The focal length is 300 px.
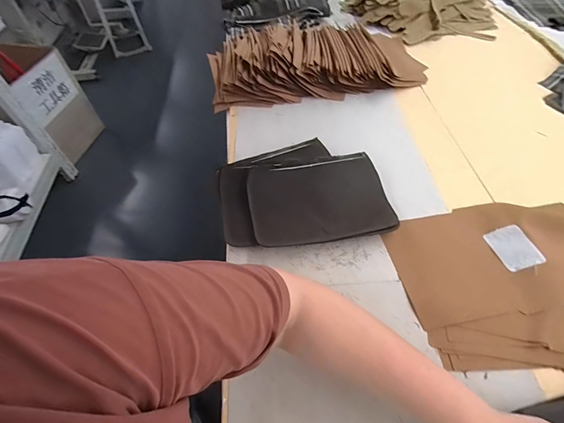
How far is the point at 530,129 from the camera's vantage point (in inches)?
24.37

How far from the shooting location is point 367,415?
1.090ft

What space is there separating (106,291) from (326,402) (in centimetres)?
28.6

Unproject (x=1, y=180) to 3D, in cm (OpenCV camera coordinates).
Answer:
(-106.0, -11.5, 113.7)

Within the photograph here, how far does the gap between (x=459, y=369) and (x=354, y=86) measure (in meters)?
0.573

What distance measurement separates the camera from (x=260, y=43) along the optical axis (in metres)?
0.712

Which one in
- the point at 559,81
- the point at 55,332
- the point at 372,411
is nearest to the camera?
the point at 55,332

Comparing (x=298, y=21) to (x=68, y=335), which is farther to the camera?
(x=298, y=21)

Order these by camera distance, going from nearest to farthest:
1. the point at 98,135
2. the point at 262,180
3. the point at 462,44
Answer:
the point at 262,180 → the point at 462,44 → the point at 98,135

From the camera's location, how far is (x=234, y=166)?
50.4 cm

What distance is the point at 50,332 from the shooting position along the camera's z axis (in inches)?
5.20

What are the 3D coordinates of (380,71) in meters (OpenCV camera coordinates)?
(0.223, -0.317, 0.680)

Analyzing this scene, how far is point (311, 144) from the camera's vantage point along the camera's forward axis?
1.828 feet

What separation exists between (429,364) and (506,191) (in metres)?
0.389

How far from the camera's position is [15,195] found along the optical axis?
3.606ft

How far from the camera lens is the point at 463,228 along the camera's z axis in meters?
0.474

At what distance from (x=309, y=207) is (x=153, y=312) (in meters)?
0.329

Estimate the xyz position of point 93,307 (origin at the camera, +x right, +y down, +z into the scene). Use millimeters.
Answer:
(-94, 48, 150)

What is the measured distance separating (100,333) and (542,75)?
0.984m

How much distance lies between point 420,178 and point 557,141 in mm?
302

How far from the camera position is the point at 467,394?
0.275 meters

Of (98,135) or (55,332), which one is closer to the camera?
(55,332)

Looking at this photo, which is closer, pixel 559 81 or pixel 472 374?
pixel 472 374
